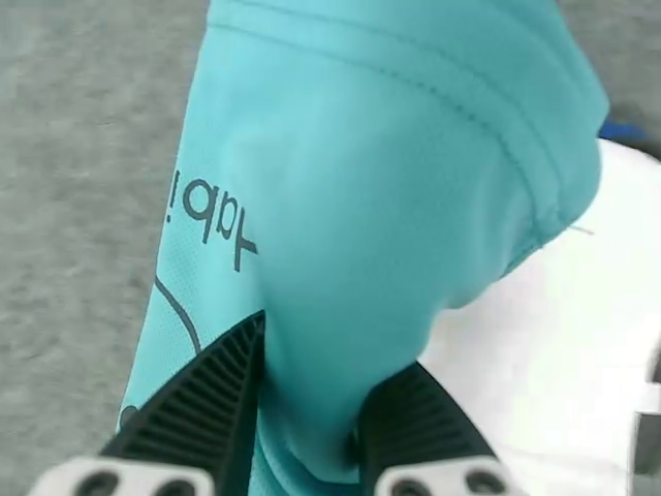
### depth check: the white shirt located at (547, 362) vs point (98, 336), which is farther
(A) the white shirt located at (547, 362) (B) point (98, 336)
B

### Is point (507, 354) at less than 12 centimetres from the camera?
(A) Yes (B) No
B

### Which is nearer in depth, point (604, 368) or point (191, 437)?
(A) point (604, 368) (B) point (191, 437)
B

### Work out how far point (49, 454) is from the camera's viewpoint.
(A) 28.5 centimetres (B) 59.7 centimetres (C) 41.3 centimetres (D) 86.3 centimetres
A

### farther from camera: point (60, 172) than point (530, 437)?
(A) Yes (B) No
A

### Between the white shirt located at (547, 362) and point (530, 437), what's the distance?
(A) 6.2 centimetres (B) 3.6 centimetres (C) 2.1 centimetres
B

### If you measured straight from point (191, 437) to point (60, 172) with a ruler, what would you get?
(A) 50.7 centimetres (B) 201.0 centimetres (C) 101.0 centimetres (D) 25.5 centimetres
D

